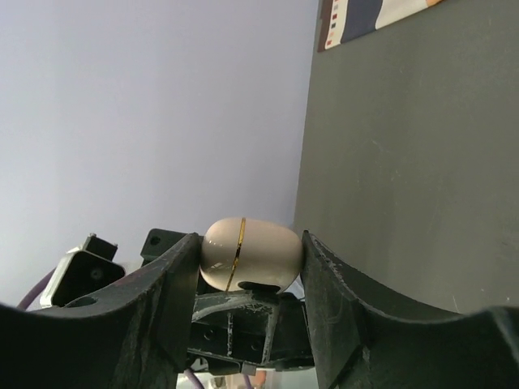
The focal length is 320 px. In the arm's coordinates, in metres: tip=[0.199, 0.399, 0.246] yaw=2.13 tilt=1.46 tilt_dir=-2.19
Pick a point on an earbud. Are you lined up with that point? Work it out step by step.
Earbud: pixel (247, 253)
Going straight down, the gripper lands: right of the image
Gap right in the image ~ 0.014 m (as if seen from straight overhead; perspective puts the point's pixel left of the landing spot)
Gap up in the image ~ -0.008 m
Image right, in the arm's axes = (cos(yaw), sin(yaw)) = (cos(2.13), sin(2.13)) = (-0.531, 0.848)
Image up, in the arm's axes = (-sin(yaw), cos(yaw)) = (-0.848, -0.531)
Move = gap right * image right + gap up * image up = 0.014 * (-0.531, 0.848) + (-0.008) * (-0.848, -0.531) = (-0.001, 0.016) m
Target = tip + move = (0.199, 0.399) + (-0.001, 0.016) = (0.198, 0.415) m
Length of the move = sqrt((-0.001)**2 + 0.016**2) = 0.016 m
Lined up (within 0.02 m)? 0.016 < 0.02, so yes
